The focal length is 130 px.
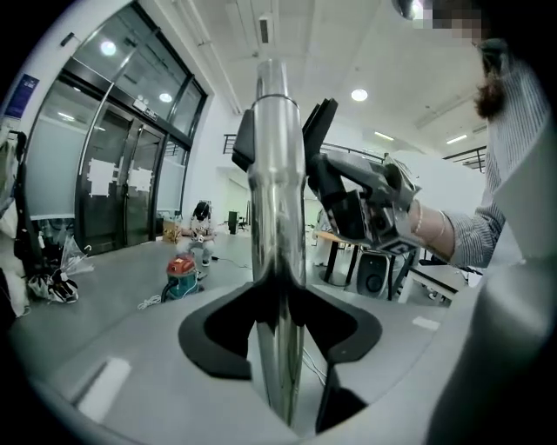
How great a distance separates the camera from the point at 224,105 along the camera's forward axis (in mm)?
3689

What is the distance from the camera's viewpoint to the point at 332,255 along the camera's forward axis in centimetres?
203.4

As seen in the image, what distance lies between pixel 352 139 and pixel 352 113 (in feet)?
3.551

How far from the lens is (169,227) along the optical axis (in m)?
2.553

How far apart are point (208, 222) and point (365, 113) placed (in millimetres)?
6448

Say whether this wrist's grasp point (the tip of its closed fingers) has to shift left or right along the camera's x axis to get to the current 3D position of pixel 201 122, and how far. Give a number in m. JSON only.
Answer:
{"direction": "left", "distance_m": 2.306}

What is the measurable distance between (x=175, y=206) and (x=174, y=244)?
120.7 centimetres

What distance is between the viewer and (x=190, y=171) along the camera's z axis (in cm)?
319.4

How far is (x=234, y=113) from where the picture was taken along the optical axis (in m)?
4.354

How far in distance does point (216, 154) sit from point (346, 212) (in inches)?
201.59

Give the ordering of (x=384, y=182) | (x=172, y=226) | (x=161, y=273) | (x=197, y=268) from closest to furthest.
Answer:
1. (x=384, y=182)
2. (x=161, y=273)
3. (x=197, y=268)
4. (x=172, y=226)

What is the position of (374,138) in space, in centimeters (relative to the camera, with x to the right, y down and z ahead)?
(396.8, -333.7, 411.1)

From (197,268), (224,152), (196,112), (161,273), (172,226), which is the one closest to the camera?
(161,273)

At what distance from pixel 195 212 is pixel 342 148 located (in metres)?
5.036

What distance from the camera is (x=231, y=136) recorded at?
437.4 cm

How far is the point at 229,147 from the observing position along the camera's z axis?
4.405 metres

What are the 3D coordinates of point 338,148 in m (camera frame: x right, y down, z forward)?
(2.217, -2.634, 4.189)

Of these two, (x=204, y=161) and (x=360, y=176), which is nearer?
(x=360, y=176)

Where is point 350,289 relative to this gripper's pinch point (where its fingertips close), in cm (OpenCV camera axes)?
(108.7, 99.7, 157.8)

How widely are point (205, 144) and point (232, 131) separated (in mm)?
1512

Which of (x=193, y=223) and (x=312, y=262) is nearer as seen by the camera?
(x=193, y=223)

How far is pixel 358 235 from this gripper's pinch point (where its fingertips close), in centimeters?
13.7

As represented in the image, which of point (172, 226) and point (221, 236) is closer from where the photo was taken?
point (172, 226)

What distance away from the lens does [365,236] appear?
173 mm

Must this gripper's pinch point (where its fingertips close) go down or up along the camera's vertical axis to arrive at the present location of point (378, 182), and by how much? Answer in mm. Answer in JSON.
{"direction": "up", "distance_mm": 103}

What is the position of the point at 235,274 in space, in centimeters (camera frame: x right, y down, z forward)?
(-63.2, 82.0, 185.1)

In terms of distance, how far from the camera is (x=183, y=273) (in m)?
1.022
